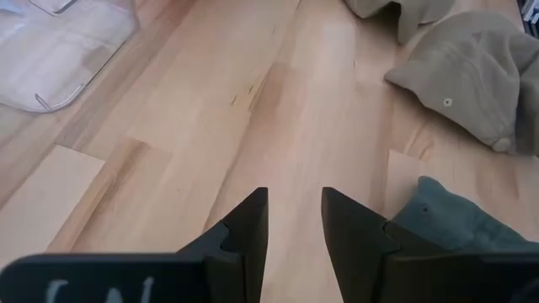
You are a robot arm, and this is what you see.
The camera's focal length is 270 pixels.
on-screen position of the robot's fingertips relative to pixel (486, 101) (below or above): below
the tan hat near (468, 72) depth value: 27.6 centimetres
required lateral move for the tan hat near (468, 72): right
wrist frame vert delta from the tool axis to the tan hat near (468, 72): up: 3.9 centimetres
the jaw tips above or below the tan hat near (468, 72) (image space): below
